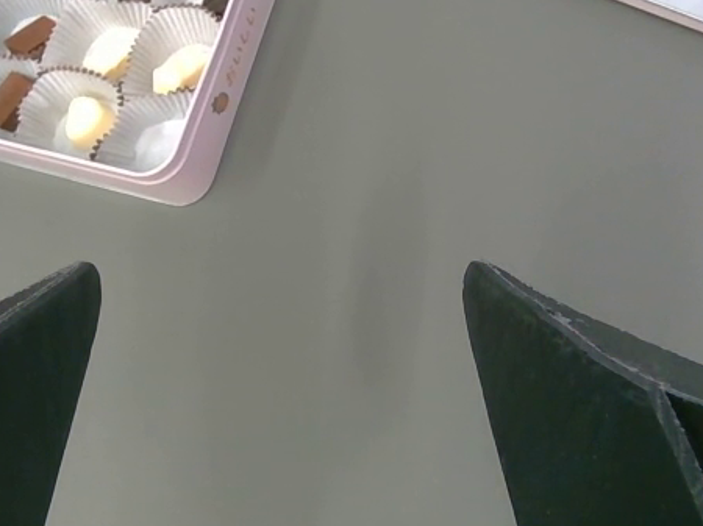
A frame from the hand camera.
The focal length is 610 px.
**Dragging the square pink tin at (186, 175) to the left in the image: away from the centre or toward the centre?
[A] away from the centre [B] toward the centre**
[A]

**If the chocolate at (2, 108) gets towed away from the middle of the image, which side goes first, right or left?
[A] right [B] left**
[B]

